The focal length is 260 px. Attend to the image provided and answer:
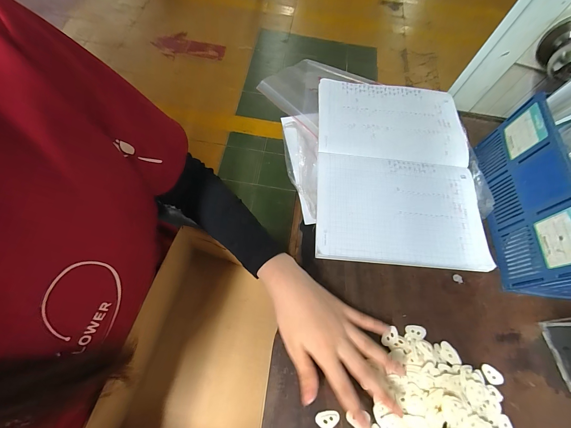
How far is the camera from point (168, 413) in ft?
1.300

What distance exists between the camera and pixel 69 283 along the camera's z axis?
8.76 inches

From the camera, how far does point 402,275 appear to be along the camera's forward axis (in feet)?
1.183

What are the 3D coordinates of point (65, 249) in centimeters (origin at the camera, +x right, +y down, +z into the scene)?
(-17.9, 2.9, 21.2)

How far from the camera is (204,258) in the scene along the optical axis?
49.7 centimetres

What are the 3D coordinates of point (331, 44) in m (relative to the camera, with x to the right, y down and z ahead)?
(0.249, -0.924, 1.414)

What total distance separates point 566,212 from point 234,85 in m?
1.456

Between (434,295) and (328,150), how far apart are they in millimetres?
259

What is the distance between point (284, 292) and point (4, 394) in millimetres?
233

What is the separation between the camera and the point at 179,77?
4.677ft

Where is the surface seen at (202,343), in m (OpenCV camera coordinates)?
(-0.144, 0.224, 0.450)

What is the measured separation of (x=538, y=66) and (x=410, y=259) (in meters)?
0.400

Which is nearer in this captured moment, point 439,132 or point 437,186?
point 437,186

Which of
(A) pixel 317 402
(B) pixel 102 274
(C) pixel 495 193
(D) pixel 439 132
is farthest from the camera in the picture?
(D) pixel 439 132

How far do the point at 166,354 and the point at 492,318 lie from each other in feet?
1.621

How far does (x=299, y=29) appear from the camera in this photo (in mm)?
1998

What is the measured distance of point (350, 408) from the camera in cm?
26.9

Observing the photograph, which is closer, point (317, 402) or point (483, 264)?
point (317, 402)

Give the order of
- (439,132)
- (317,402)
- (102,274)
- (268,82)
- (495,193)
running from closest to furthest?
(102,274), (317,402), (495,193), (439,132), (268,82)

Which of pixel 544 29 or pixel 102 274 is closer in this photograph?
pixel 102 274

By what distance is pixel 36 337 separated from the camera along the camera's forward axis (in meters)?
0.210

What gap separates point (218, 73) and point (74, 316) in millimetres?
1465

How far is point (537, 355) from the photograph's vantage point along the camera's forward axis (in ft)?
1.080
